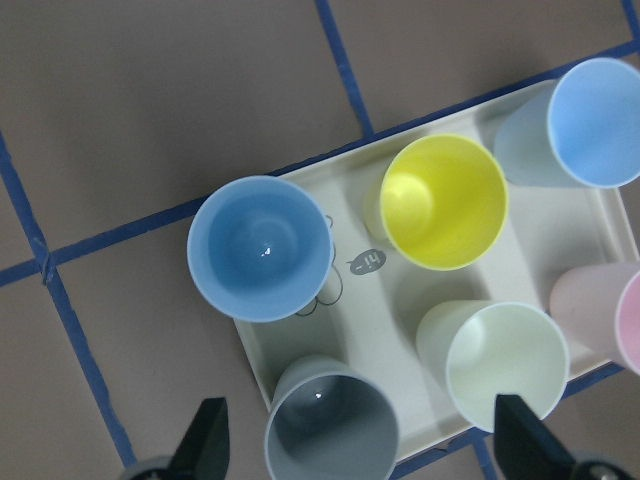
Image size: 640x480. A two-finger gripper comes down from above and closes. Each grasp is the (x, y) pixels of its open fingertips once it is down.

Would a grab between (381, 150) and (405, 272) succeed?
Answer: Yes

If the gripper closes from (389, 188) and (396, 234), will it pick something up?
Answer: No

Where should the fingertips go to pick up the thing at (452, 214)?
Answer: [[390, 148], [410, 271]]

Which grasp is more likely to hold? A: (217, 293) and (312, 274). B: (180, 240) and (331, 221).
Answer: B

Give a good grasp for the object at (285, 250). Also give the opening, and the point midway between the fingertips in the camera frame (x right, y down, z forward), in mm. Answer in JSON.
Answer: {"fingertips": [[181, 237], [331, 225]], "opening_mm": 90, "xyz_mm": [-39, -6, 279]}

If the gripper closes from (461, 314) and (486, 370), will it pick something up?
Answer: No

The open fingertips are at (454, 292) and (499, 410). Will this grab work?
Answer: Yes

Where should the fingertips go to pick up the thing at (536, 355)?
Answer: [[433, 401], [488, 285]]

